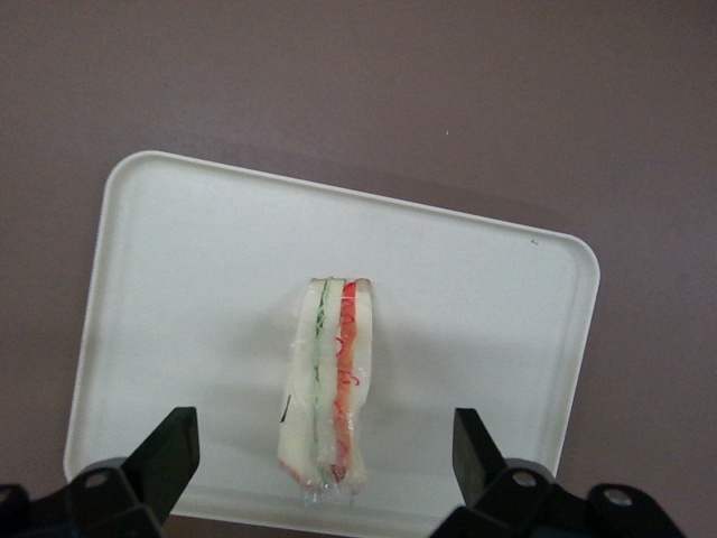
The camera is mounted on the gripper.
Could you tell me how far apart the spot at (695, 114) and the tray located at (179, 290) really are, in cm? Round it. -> 43 cm
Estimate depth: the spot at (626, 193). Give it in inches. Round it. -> 14 in
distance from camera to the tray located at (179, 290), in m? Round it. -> 0.32 m
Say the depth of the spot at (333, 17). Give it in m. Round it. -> 0.32 m
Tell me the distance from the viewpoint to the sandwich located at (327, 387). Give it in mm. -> 302 mm
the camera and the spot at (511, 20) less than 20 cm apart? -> No
